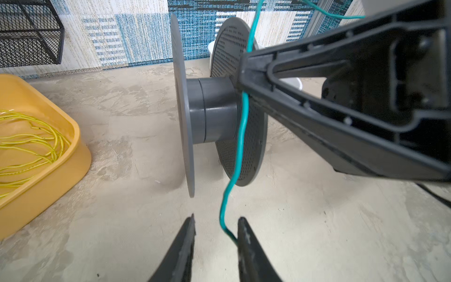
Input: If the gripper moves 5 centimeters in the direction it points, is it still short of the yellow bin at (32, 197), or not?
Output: Yes.
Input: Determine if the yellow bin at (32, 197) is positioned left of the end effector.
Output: Yes.
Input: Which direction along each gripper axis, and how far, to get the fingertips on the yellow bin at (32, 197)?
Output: 20.9 centimeters to the left, 5.2 centimeters down, 7.3 centimeters forward.
